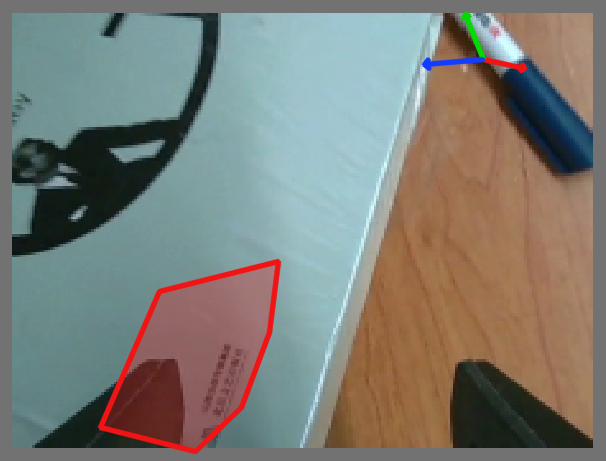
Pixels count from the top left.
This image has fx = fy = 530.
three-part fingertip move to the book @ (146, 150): left 4.8 cm, up 2.4 cm, forward 6.6 cm
